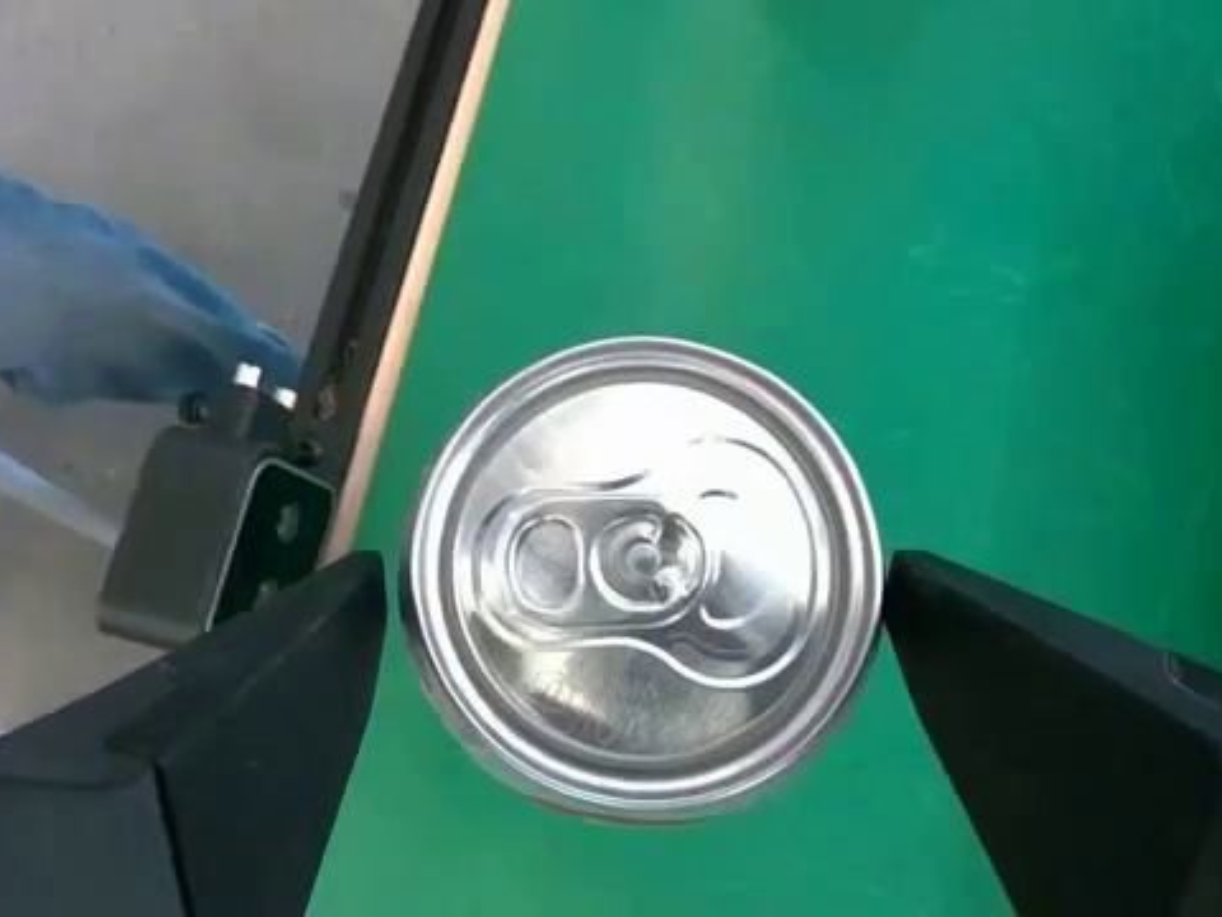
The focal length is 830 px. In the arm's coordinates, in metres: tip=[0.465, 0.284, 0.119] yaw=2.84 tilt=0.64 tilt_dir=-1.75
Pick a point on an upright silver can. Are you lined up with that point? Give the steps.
Upright silver can: pixel (642, 579)
Going straight down, the gripper lands at: (660, 600)
Offset right in the image ~ -0.002 m
Offset up in the image ~ 0.002 m
Image right, in the arm's axes = (cos(yaw), sin(yaw)) = (cos(2.84), sin(2.84)) = (-0.955, 0.297)
Image up, in the arm's axes = (-sin(yaw), cos(yaw)) = (-0.297, -0.955)
Move = offset right * image right + offset up * image up = -0.002 * (-0.955, 0.297) + 0.002 * (-0.297, -0.955) = (0.001, -0.003) m
New position = tip + move = (0.465, 0.284) + (0.001, -0.003) = (0.466, 0.281) m
Distance to move = sqrt(0.001**2 + (-0.003)**2) = 0.003 m
Lined up (within 0.02 m)? 0.003 < 0.02, so yes
